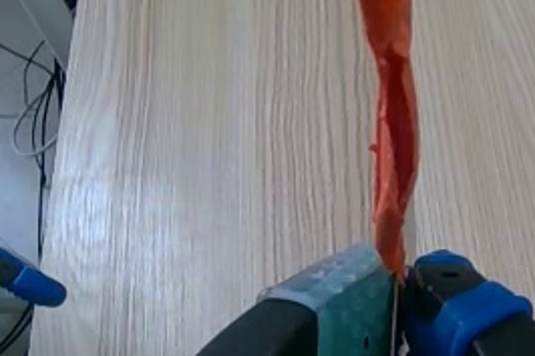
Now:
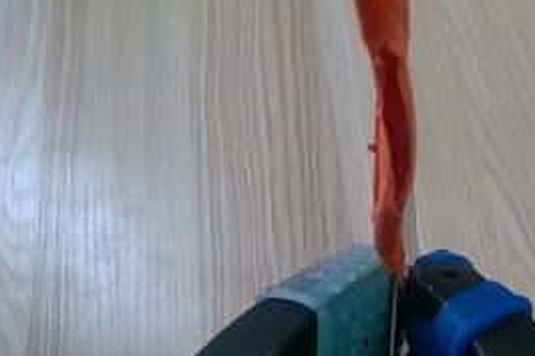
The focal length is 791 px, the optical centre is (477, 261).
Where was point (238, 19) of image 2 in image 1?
[303, 53]
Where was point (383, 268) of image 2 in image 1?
on the gripper
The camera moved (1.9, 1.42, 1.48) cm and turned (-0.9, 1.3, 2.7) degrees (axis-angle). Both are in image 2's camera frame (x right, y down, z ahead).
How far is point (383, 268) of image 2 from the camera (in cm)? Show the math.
In image 1: it moves with the camera, so can't triangulate
Estimated depth: about 11.7 cm
